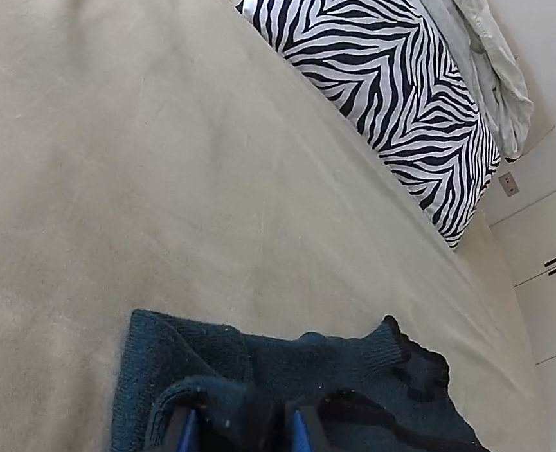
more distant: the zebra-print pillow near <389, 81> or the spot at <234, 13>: The zebra-print pillow near <389, 81>
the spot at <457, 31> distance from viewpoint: 68.7 cm
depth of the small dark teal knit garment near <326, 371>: 20.8 cm
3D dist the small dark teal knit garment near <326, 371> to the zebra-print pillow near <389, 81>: 51.3 cm
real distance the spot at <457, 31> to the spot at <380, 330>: 71.3 cm
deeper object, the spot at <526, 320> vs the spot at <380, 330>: The spot at <526, 320>
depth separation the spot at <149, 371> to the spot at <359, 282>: 19.2 cm
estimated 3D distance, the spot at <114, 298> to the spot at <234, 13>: 46.1 cm
